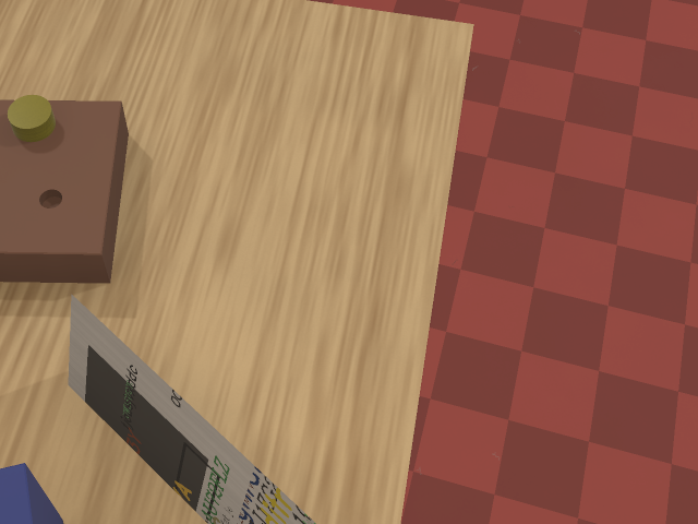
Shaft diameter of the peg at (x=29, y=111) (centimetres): 1.9 cm
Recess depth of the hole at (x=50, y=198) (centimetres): 0.5 cm
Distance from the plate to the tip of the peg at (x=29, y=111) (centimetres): 0.9 cm
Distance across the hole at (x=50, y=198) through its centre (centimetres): 1.0 cm
